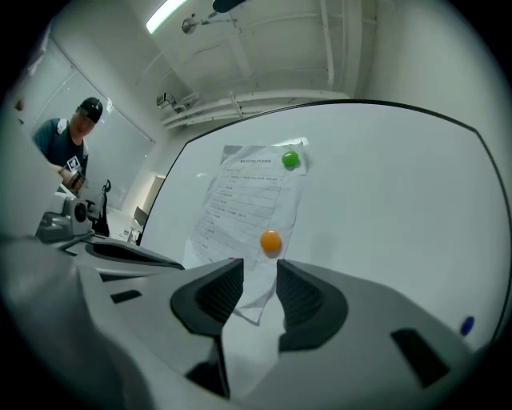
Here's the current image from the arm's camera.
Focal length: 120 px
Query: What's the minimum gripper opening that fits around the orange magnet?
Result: 3 cm
